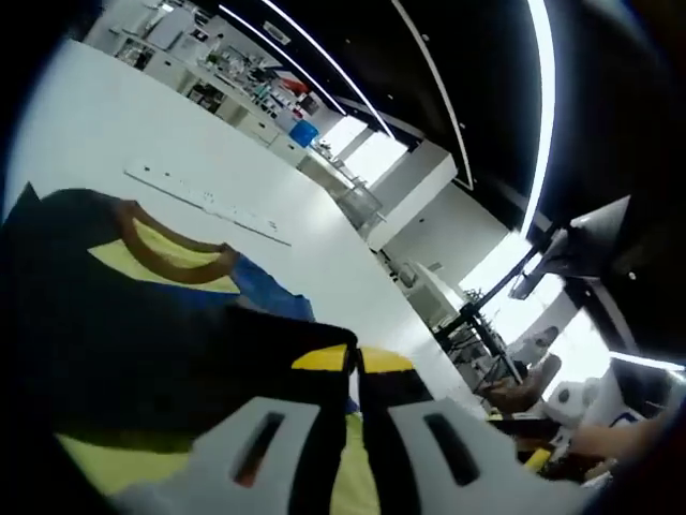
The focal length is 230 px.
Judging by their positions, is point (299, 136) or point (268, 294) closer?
point (268, 294)

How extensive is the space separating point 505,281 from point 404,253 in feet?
14.475

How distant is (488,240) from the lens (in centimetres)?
426.5

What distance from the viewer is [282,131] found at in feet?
7.124

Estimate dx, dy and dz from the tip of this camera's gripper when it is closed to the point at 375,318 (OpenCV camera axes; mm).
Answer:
(49, 75, 292)

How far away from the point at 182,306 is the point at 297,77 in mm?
7202

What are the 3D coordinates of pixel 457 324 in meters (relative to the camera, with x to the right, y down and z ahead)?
(0.409, 0.281, 0.776)

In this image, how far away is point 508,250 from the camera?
3.984 metres

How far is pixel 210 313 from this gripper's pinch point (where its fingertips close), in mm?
121

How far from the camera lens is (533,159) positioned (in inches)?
85.46

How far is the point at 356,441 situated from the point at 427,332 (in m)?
0.502

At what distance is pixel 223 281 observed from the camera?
7.73 inches

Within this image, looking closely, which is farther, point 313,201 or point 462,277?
point 462,277

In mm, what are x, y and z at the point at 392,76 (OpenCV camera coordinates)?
(741, -3133, 3112)

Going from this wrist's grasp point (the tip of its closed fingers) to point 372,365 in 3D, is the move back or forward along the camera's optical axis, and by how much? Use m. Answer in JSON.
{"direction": "back", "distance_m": 0.032}

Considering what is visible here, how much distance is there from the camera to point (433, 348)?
1.756ft

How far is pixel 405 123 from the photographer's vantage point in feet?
14.851

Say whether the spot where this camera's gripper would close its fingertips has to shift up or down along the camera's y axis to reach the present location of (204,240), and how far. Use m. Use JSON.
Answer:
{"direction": "up", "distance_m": 0.063}

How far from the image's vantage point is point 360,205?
2.803 m

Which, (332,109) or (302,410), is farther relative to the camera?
(332,109)

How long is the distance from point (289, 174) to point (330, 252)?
1.399 ft

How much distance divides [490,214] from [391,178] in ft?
7.850

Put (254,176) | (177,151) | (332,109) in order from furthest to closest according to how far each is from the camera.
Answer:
(332,109)
(254,176)
(177,151)

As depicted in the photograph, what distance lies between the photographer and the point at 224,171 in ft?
1.234

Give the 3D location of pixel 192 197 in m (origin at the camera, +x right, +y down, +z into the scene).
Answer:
(-0.214, -0.072, 0.243)

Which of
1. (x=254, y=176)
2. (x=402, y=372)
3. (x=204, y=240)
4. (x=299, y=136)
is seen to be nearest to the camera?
(x=402, y=372)

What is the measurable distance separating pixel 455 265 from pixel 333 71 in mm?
5486
